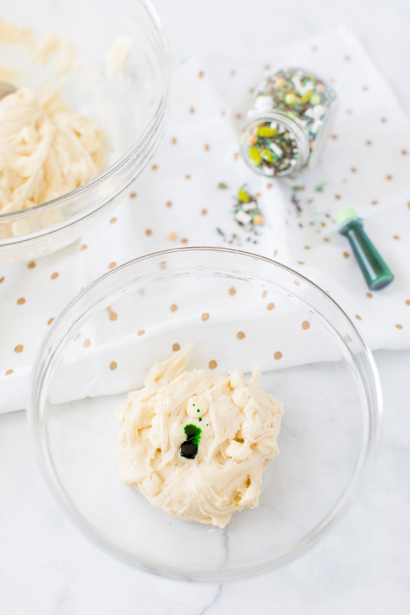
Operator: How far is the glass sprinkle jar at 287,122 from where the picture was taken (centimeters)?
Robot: approx. 55.8 centimeters
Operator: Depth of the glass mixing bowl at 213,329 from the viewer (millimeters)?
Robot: approx. 530 millimeters
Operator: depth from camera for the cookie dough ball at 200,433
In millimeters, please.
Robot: approx. 480 millimeters
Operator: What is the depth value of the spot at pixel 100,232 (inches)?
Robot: approx. 22.1 inches
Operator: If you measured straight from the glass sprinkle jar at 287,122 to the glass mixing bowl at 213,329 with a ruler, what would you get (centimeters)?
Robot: approx. 15.3 centimeters
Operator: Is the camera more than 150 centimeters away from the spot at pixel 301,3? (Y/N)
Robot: N
